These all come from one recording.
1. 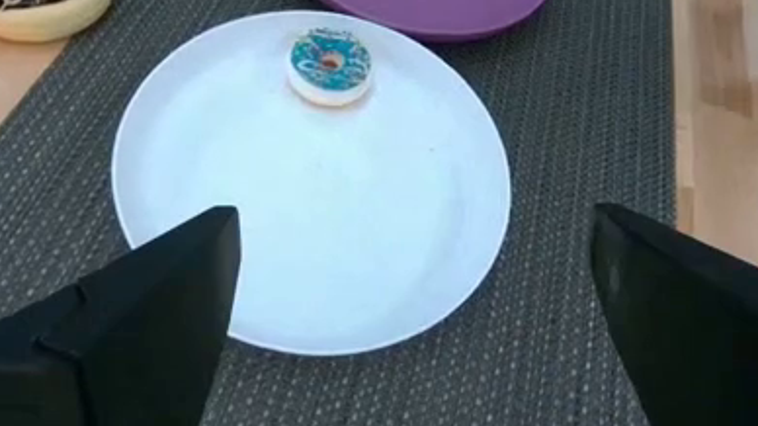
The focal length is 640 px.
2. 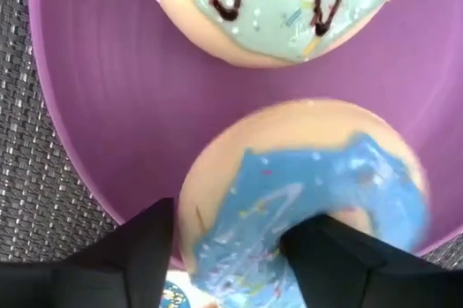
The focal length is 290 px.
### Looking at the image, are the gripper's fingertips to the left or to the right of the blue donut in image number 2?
left

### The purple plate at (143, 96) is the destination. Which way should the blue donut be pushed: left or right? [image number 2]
left

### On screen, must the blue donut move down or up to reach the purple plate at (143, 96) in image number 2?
up

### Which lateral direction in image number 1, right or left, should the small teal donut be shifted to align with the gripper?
right

